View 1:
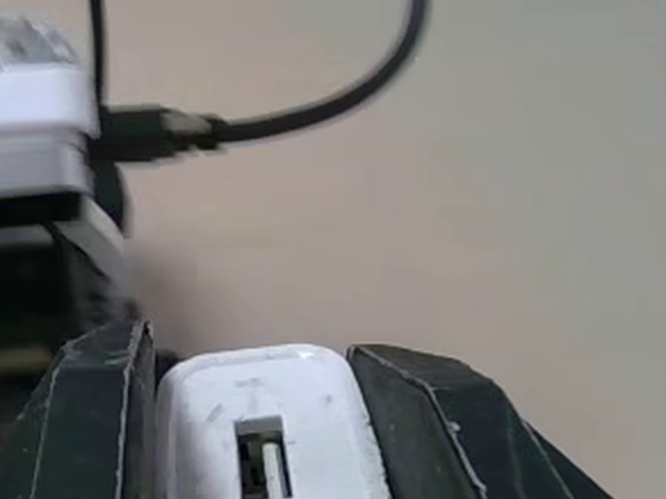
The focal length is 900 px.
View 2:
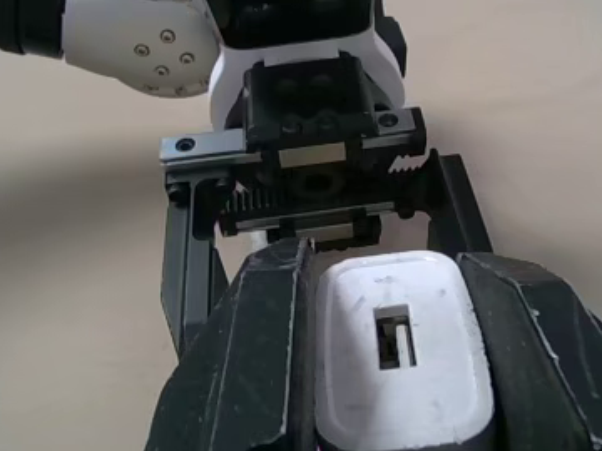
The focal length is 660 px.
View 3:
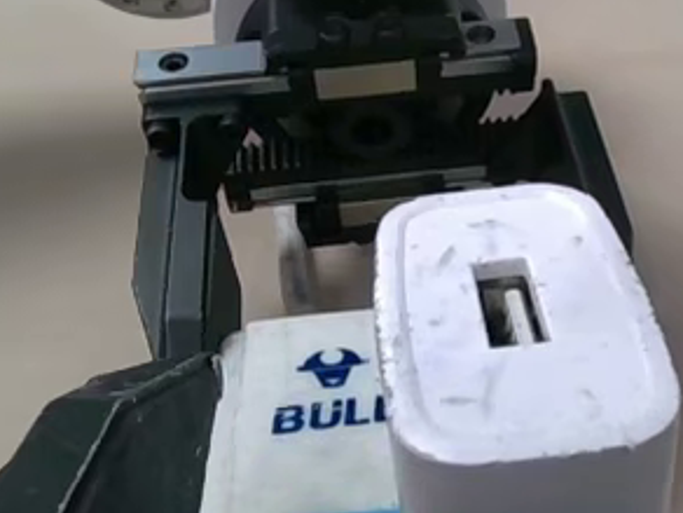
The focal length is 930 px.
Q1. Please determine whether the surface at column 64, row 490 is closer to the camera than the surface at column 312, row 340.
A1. Yep.

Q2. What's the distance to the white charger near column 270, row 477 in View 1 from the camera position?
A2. Around 8.5cm.

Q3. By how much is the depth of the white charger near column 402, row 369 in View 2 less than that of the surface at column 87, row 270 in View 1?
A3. 16.9cm.

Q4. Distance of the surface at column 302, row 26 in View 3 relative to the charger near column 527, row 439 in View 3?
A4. Around 11.2cm.

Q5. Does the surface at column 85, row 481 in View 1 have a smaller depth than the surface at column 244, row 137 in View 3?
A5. Yep.

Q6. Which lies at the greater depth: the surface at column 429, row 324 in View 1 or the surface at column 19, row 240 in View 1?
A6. The surface at column 429, row 324 in View 1.

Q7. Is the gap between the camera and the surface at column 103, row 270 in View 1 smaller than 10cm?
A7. Nope.

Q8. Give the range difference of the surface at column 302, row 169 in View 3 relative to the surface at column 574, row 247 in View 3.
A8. Around 10.1cm.

